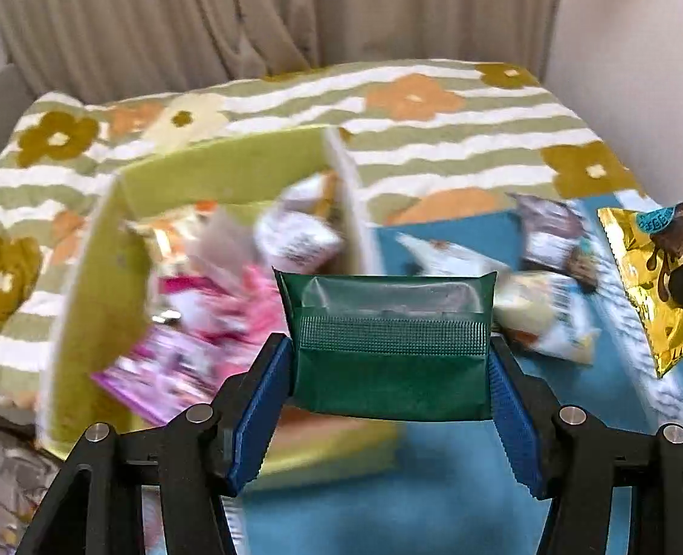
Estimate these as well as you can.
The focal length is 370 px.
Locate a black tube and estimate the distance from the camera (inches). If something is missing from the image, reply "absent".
absent

For this image, determine the depth of the green box located at column 104, row 301. I need it in inches. If something is missing from the image, reply "absent".
11.4 inches

Find the distance between the spot at pixel column 486, row 143 and the camera. I need it in inches.
31.8 inches

Where in the image do you see a green striped flower blanket, and how far from the camera (in inches)? If something is missing from the image, reply "absent".
column 448, row 119, 34.7 inches

